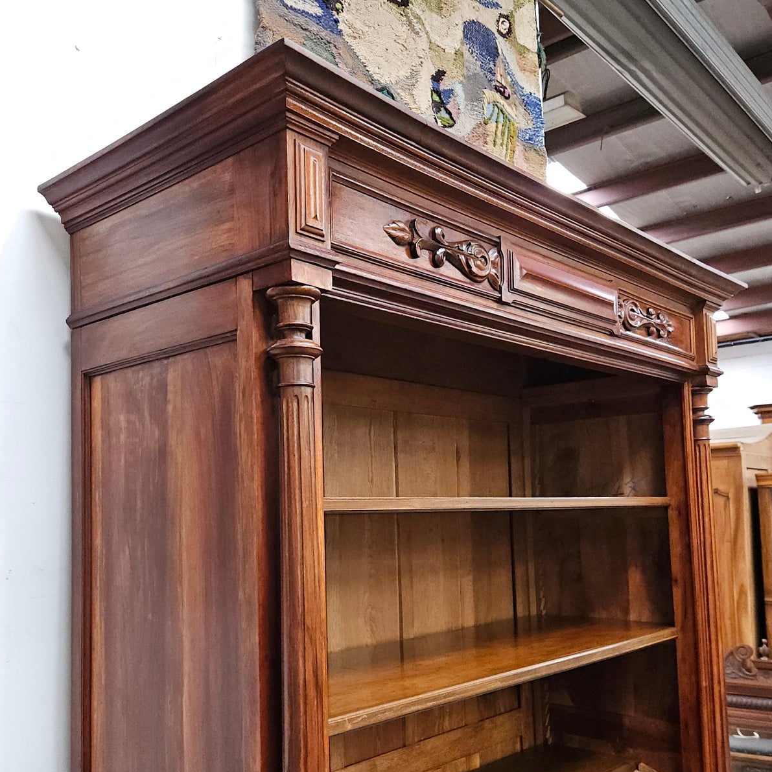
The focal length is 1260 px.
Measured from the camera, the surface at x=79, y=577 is 2.54 m away.
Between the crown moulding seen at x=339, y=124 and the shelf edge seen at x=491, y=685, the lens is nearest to the crown moulding.
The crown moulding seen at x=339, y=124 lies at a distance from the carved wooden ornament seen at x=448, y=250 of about 0.37 m.
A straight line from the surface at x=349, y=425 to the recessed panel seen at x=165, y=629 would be 0.88 m long.
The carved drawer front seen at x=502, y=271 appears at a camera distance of 2.62 m.
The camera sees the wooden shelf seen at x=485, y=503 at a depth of 2.58 m.
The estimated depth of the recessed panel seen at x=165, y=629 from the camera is 2.35 m.
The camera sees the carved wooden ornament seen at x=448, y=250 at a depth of 2.48 m.
